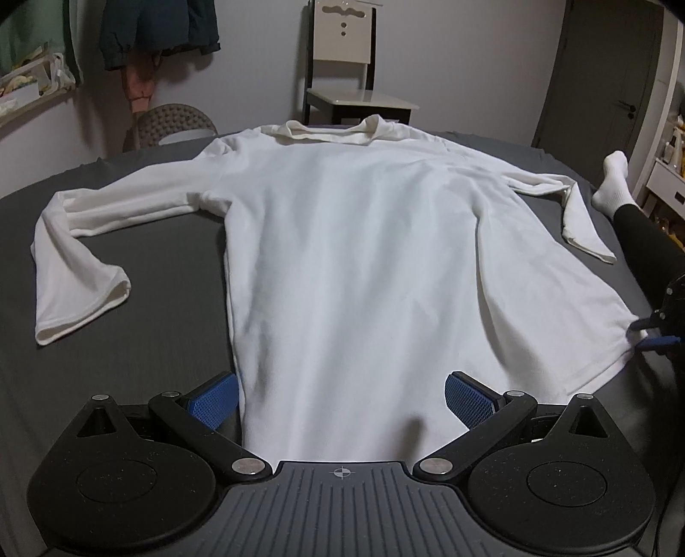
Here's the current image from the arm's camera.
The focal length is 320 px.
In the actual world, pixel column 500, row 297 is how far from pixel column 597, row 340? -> 111 mm
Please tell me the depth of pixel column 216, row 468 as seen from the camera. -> 60 mm
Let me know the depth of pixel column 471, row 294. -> 245 mm
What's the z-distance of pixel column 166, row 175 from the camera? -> 314 mm
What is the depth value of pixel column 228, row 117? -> 1331 mm
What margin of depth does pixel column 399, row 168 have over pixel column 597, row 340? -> 194 mm
